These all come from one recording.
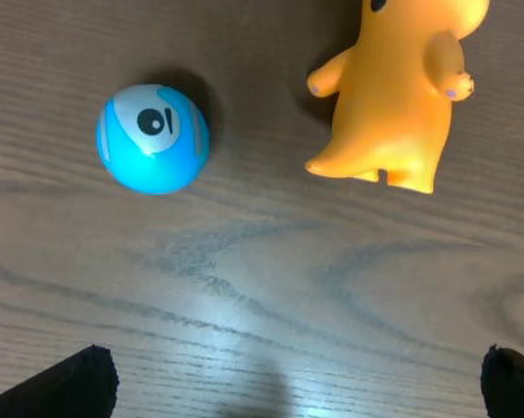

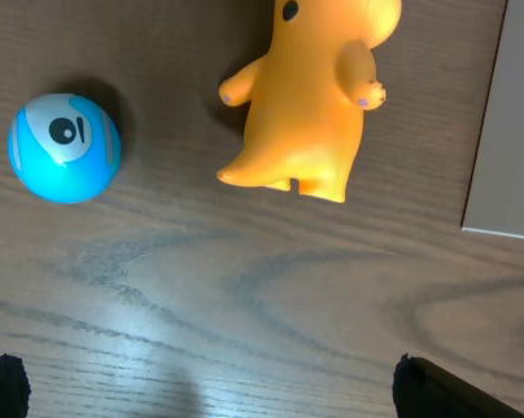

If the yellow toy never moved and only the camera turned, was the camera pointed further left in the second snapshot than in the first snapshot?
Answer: no
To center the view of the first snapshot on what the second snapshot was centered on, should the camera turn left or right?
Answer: right
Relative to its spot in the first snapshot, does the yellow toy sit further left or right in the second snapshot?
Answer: left
